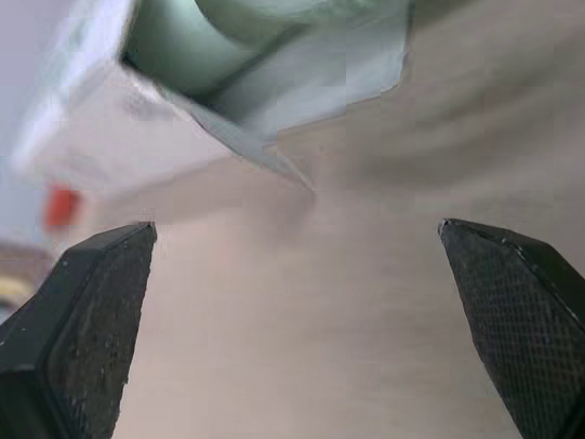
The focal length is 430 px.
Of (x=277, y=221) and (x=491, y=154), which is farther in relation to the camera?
(x=277, y=221)

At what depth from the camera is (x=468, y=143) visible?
137 mm

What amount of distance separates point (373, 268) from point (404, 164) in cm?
3.9

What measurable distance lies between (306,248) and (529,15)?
0.369 ft

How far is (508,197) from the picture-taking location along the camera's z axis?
12.2 cm

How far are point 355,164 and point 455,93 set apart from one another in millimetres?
46

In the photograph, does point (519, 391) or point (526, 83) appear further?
point (526, 83)

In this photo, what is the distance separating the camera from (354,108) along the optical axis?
18.3 centimetres

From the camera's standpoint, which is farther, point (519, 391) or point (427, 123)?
point (427, 123)

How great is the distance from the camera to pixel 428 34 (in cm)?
16.3

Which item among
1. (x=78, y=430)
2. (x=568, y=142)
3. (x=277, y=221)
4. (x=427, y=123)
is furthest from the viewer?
(x=277, y=221)

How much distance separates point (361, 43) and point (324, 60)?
0.022m

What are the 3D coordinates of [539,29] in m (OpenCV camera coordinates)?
(0.075, -0.058, 0.131)

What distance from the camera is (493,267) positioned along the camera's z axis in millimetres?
81

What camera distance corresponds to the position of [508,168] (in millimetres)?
125

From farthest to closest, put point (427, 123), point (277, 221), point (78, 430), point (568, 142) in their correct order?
1. point (277, 221)
2. point (427, 123)
3. point (568, 142)
4. point (78, 430)

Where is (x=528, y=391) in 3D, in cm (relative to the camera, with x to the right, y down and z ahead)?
(3.9, 2.9, 7.3)

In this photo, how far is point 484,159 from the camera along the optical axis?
131mm

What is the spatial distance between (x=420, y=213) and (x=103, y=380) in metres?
0.108

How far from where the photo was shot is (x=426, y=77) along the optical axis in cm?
15.8

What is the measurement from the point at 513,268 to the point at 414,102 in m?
0.099

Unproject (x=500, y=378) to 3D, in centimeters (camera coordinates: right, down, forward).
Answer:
(3.8, 2.9, 8.1)

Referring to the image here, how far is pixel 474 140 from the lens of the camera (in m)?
0.136
